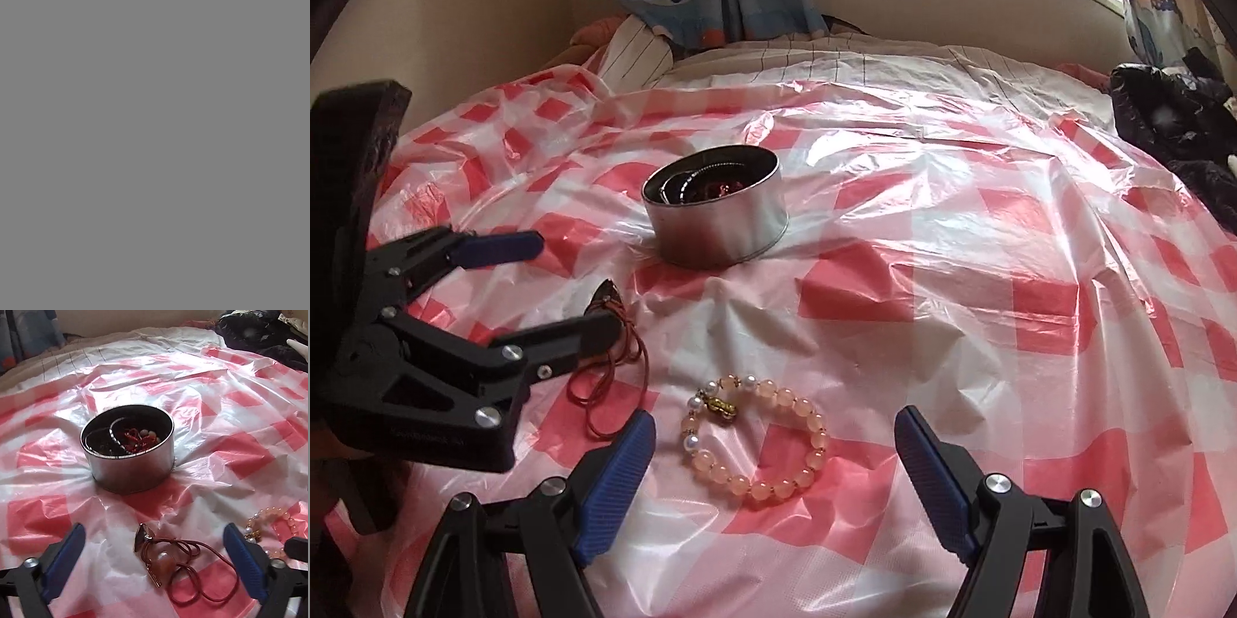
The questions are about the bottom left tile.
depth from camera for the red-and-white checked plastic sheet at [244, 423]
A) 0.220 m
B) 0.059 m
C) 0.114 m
A)
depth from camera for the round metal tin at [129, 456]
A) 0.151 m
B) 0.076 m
A)
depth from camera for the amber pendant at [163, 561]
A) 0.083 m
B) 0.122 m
B)
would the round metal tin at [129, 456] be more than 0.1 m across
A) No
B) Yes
A)
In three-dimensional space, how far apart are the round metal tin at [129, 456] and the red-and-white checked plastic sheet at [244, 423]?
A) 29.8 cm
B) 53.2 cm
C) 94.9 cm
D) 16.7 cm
D)
